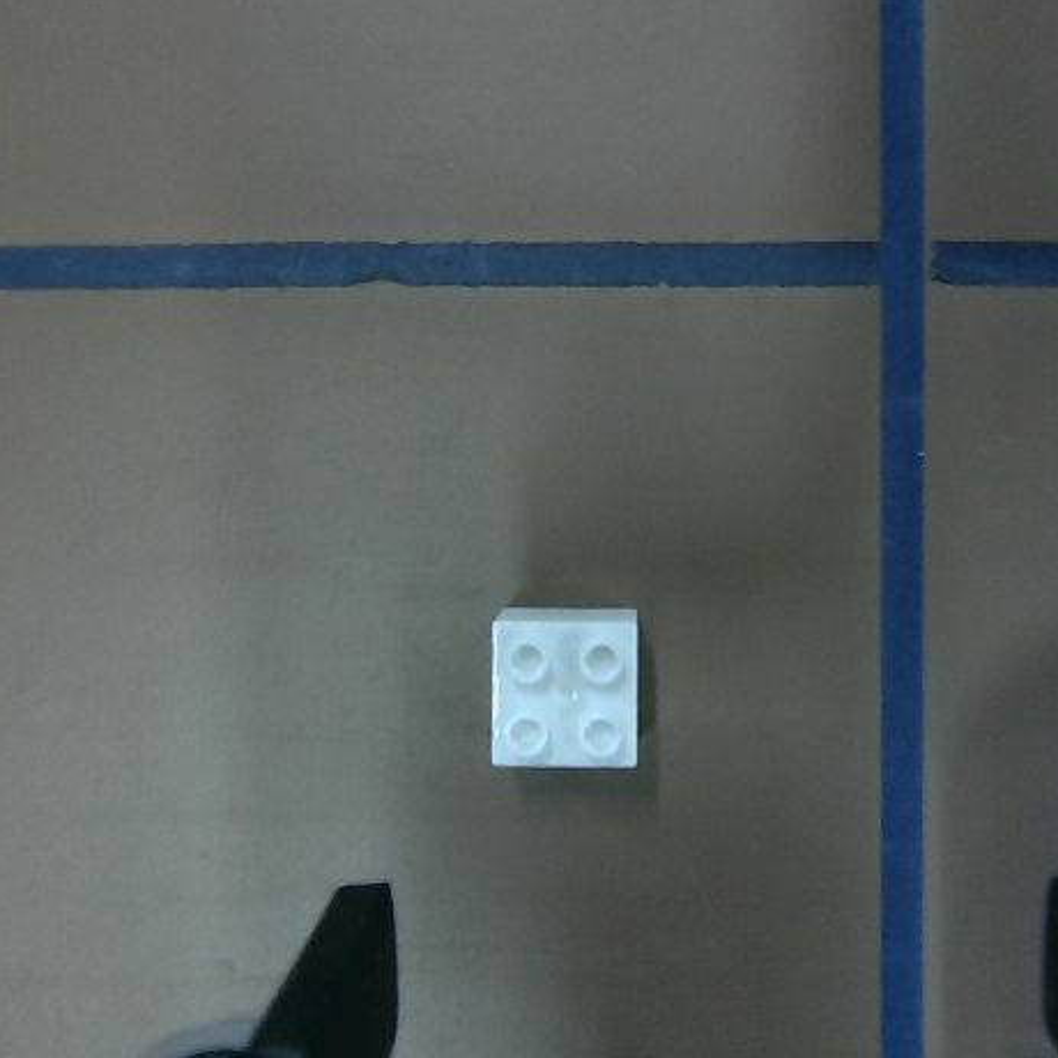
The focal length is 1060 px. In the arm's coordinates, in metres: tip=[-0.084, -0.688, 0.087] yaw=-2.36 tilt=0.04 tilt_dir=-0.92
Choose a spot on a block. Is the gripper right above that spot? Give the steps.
Block: at (562, 661)
Going straight down, the gripper lands at: (693, 724)
Error right in the image: about -0.030 m
Error up in the image: about 0.019 m
Image right, in the arm's axes = (cos(yaw), sin(yaw)) = (cos(-2.36), sin(-2.36)) = (-0.710, -0.704)
Image up, in the arm's axes = (-sin(yaw), cos(yaw)) = (0.704, -0.710)
Move = error right * image right + error up * image up = -0.030 * (-0.710, -0.704) + 0.019 * (0.704, -0.710) = (0.035, 0.008) m
Target = tip + move = (-0.084, -0.688) + (0.035, 0.008) = (-0.049, -0.680) m
Distance to move = sqrt(0.035^2 + 0.008^2) = 0.036 m
Lined up (within 0.02 m)? 0.036 >= 0.02, so no
